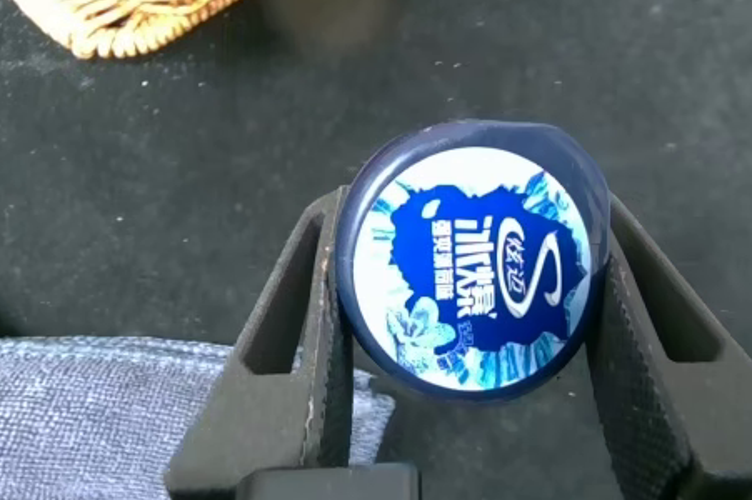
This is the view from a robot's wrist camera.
Q1. Could you figure out which of the dark blue jar near column 474, row 240 and the cloth near column 40, row 422 is farther away?
Options: the cloth | the dark blue jar
A1. the cloth

Q2. Does the dark blue jar near column 474, row 240 have a width larger than 3 cm?
Options: Yes | No
A2. Yes

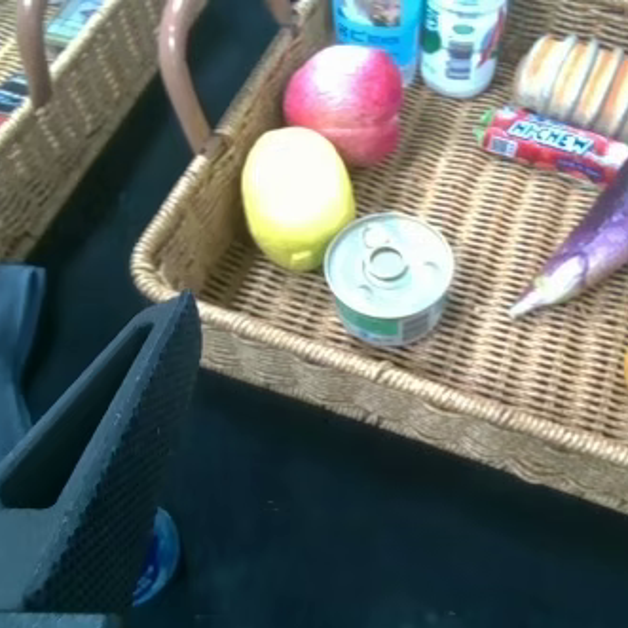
Q3. Does the yellow fruit near column 298, row 202 have a width larger than 4 cm?
Options: Yes | No
A3. Yes

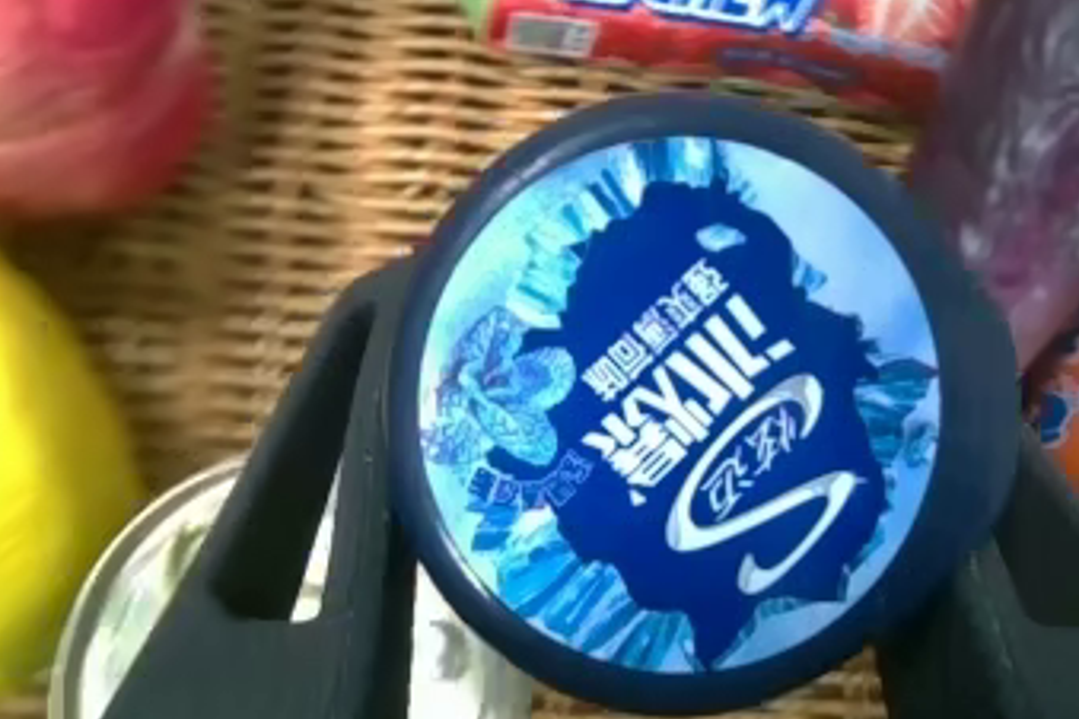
Q4. Does the small blue jar near column 701, row 376 have a width larger than 8 cm?
Options: No | Yes
A4. No

